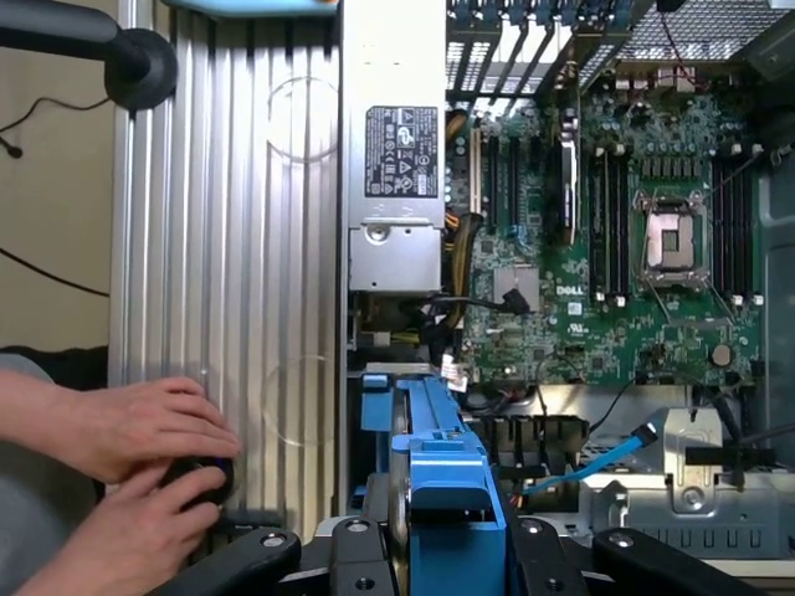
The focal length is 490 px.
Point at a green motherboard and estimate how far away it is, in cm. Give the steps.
Position in the image: (668, 155)
Endpoints: (598, 94), (612, 384)
Span in the image = √((612 − 598)² + (384 − 94)²) = 290 px
Actual span ≈ 29.1 cm
Depth = focal length × actual span / span in the image = 490 × 29.1 / 290 = 49.2 cm
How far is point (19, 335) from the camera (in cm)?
133.5
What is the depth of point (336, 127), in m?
0.510
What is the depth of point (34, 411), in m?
0.410
